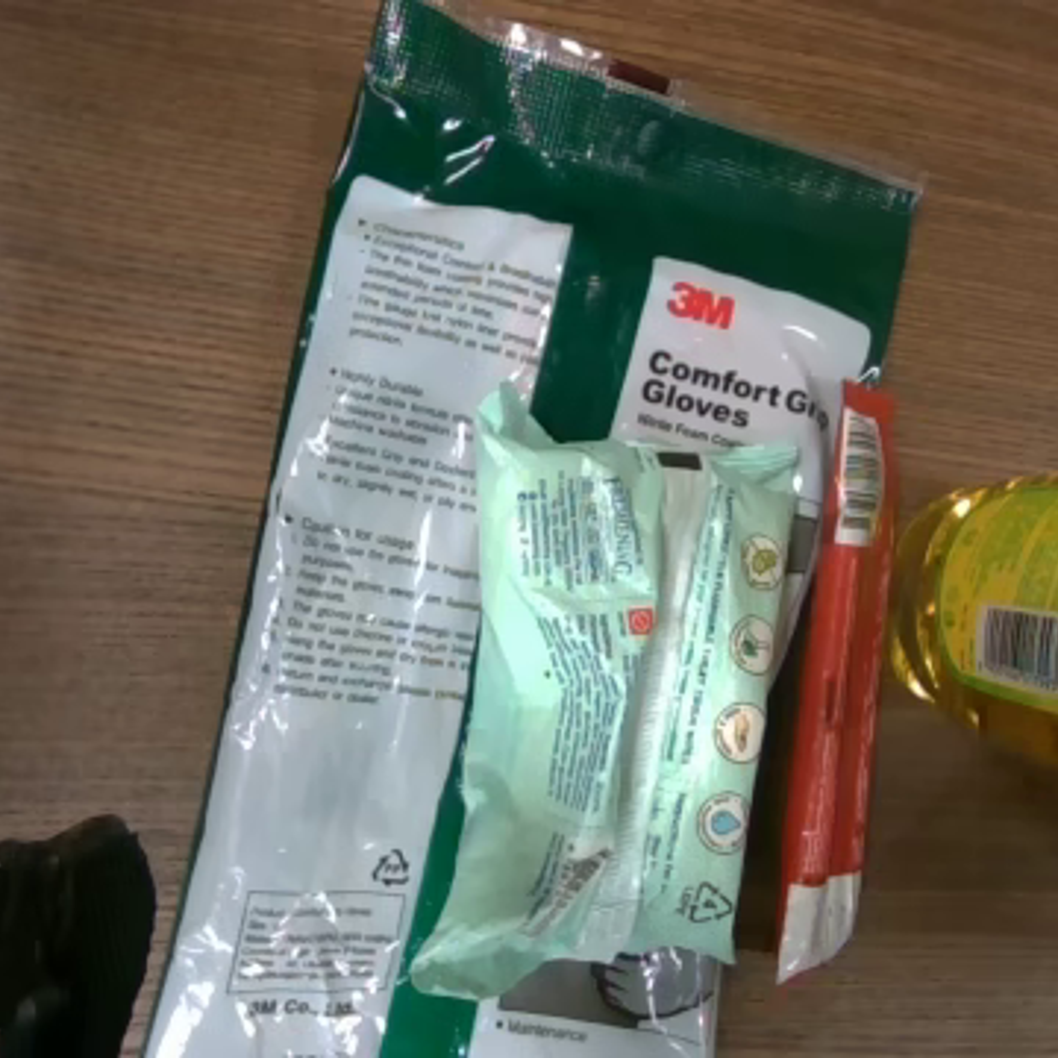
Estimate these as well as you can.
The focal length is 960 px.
If I'm looking into the lens and want the pale green wipes pack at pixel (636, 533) moved next to the slim red packet at pixel (833, 750), do I move it to my right or left?
Answer:
Left
To list the pale green wipes pack ahead of the slim red packet at pixel (833, 750) when naming things across the image from one edge to the other, which edge, left or right, do you begin at?
Answer:
Left
